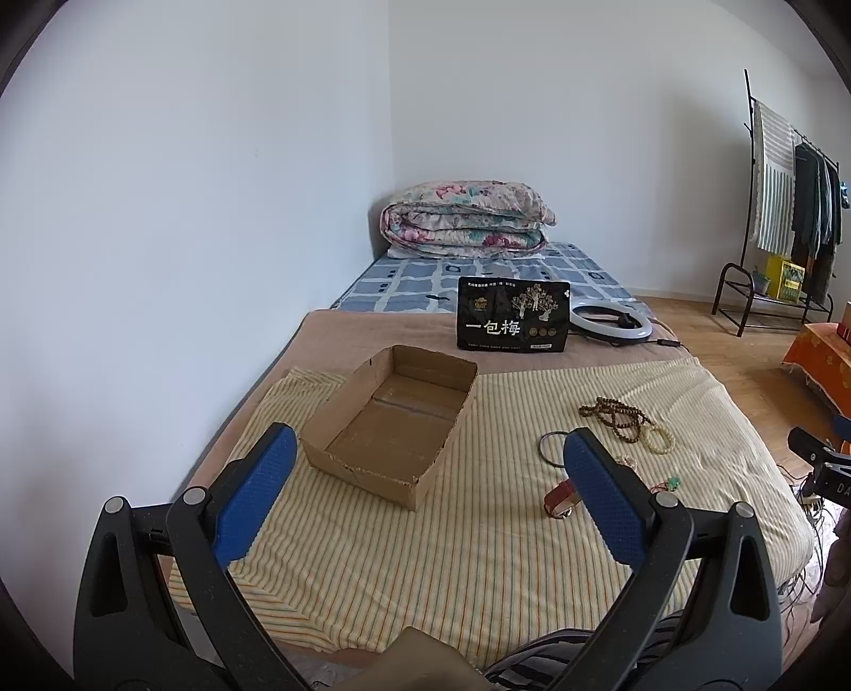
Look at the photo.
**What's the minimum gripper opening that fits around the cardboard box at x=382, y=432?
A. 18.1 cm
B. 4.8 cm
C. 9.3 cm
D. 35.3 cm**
A

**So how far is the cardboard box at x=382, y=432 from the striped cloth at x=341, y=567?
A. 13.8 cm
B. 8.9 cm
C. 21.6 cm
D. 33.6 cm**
C

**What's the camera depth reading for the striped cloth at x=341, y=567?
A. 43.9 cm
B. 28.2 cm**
B

